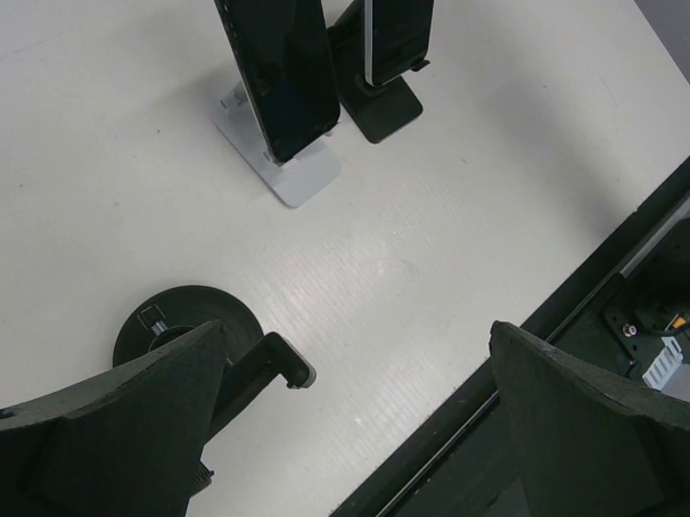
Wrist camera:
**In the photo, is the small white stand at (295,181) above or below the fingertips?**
above

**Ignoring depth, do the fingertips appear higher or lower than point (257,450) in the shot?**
higher

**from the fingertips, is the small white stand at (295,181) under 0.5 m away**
yes

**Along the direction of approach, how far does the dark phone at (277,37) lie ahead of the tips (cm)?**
22 cm

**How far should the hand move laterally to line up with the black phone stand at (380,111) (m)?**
0.02 m right

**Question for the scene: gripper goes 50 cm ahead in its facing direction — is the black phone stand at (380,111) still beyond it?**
no

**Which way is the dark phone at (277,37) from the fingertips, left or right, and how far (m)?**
0.05 m left

